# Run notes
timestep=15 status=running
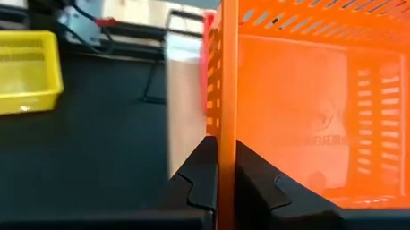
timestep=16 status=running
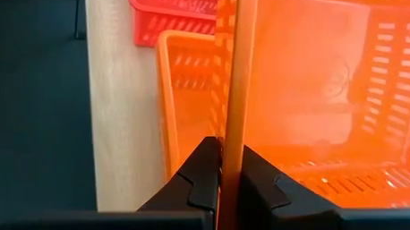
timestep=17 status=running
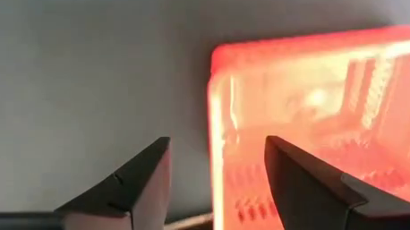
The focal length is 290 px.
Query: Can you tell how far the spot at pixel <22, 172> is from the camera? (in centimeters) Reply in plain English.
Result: I'd say 18 centimeters.
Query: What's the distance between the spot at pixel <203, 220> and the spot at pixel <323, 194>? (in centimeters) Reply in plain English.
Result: Straight line: 17 centimeters.
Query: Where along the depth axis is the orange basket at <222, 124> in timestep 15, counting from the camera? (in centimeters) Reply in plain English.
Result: Its depth is about 9 centimeters.
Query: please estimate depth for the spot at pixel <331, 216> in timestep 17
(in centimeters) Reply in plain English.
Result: The depth is 7 centimeters.
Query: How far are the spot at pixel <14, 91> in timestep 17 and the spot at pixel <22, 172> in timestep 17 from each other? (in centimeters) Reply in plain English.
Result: approx 5 centimeters
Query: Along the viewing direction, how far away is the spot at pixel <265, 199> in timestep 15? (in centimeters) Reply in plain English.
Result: Depth: 7 centimeters.
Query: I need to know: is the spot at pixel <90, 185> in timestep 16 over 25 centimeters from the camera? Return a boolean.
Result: true
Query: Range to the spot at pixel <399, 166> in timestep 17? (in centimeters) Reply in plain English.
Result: The depth is 20 centimeters.
